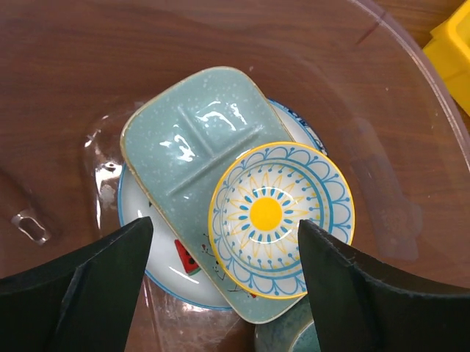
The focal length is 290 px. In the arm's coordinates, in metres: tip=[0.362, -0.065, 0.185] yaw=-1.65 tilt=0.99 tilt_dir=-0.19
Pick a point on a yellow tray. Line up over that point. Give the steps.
Yellow tray: pixel (448, 50)
Spot straight below the gripper: (212, 223)
Error right in the image ≈ 0.299 m
Error up in the image ≈ 0.214 m
Image right, in the arm's axes = (cos(yaw), sin(yaw)) = (cos(-1.65), sin(-1.65)) = (-0.079, -0.997)
Image up, in the arm's axes = (-sin(yaw), cos(yaw)) = (0.997, -0.079)
Move = error right × image right + error up × image up = 0.299 × (-0.079, -0.997) + 0.214 × (0.997, -0.079) = (0.190, -0.315) m
New position = tip + move = (0.362, -0.065) + (0.190, -0.315) = (0.552, -0.380) m
Length of the move = √(0.190² + (-0.315)²) = 0.368 m
Lined up before the move (within 0.02 m)? 0.368 ≥ 0.02, so no
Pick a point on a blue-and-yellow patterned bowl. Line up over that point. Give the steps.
Blue-and-yellow patterned bowl: pixel (281, 183)
Spot straight below the gripper: (212, 223)
Error right in the image ≈ 0.067 m
Error up in the image ≈ 0.036 m
Image right, in the arm's axes = (cos(yaw), sin(yaw)) = (cos(-1.65), sin(-1.65)) = (-0.079, -0.997)
Image up, in the arm's axes = (-sin(yaw), cos(yaw)) = (0.997, -0.079)
Move = error right × image right + error up × image up = 0.067 × (-0.079, -0.997) + 0.036 × (0.997, -0.079) = (0.031, -0.070) m
New position = tip + move = (0.362, -0.065) + (0.031, -0.070) = (0.393, -0.135) m
Length of the move = √(0.031² + (-0.070)²) = 0.077 m
Lined up before the move (within 0.02 m)? 0.077 ≥ 0.02, so no
